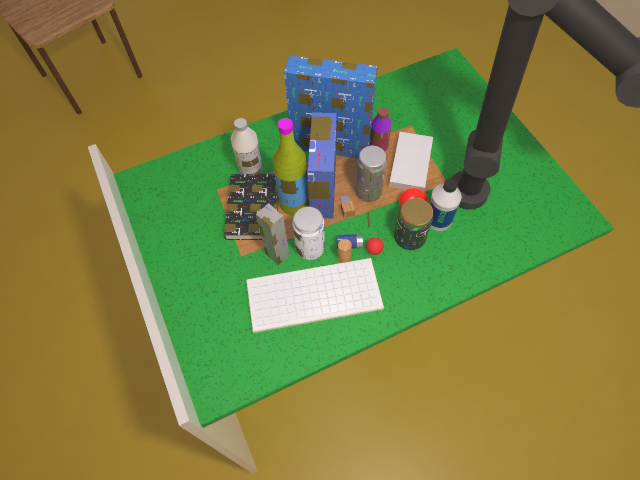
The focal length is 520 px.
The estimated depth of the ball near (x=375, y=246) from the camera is 1.2 m.
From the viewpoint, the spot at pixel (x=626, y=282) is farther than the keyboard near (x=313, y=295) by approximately 1.0 m.
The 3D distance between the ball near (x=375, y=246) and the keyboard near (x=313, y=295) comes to 0.2 m.
